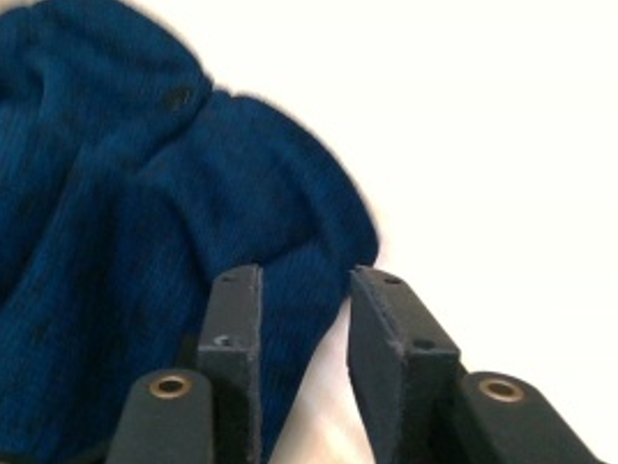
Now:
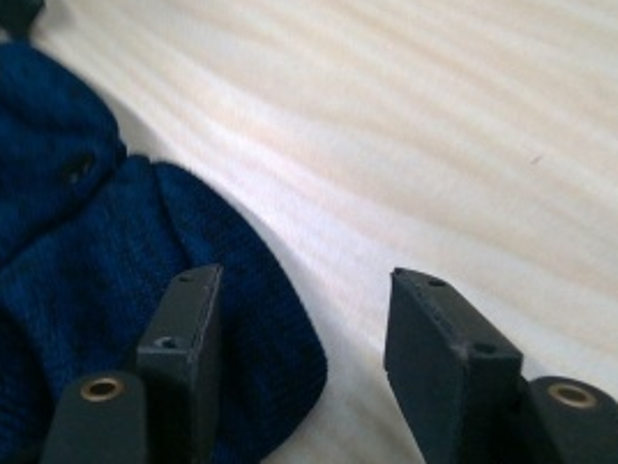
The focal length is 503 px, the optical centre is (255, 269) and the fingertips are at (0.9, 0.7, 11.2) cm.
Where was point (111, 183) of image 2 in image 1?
[207, 108]
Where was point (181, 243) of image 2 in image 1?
[270, 148]
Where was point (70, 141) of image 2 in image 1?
[167, 76]
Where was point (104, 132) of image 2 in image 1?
[195, 71]
